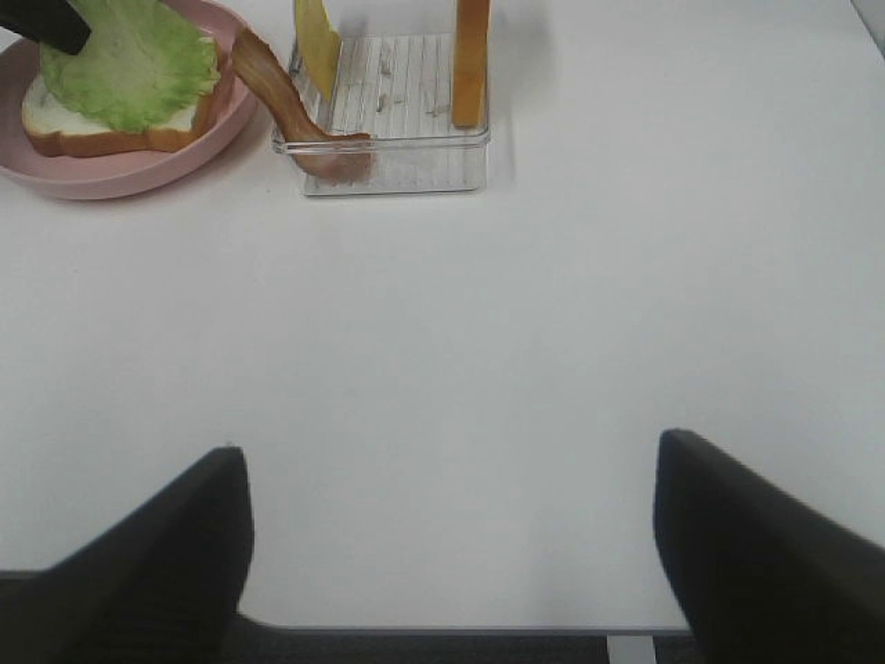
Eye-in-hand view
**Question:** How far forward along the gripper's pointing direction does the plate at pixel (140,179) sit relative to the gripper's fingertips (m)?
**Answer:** 0.340

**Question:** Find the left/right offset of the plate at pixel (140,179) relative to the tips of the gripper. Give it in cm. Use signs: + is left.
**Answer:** +18.3

